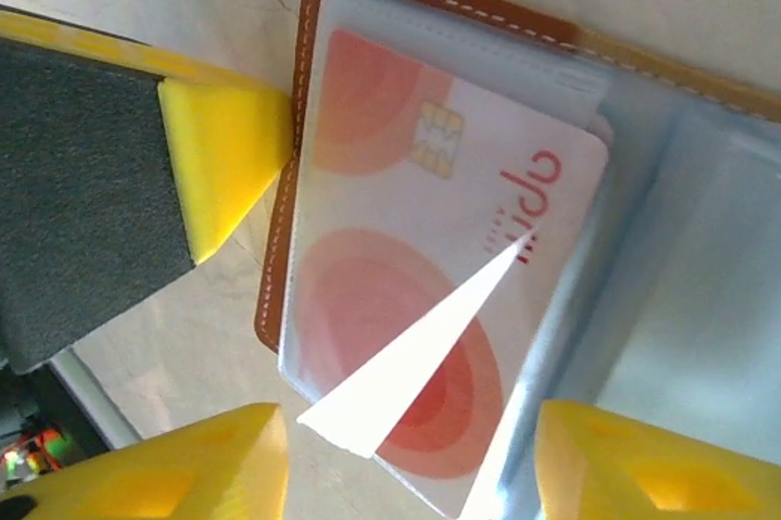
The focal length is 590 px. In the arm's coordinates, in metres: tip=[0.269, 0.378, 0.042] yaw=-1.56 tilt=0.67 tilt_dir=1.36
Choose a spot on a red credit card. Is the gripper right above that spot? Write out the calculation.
Red credit card: at (422, 227)
Spot straight below the gripper: (470, 378)
Offset right in the image ≈ -0.011 m
Offset up in the image ≈ 0.026 m
Image right, in the arm's axes = (cos(yaw), sin(yaw)) = (cos(-1.56), sin(-1.56)) = (0.011, -1.000)
Image up, in the arm's axes = (-sin(yaw), cos(yaw)) = (1.000, 0.011)
Move = offset right × image right + offset up × image up = -0.011 × (0.011, -1.000) + 0.026 × (1.000, 0.011) = (0.026, 0.011) m
New position = tip + move = (0.269, 0.378) + (0.026, 0.011) = (0.295, 0.389) m
Distance to move = √(0.026² + 0.011²) = 0.028 m
Lined up (within 0.02 m)? 0.028 ≥ 0.02, so no
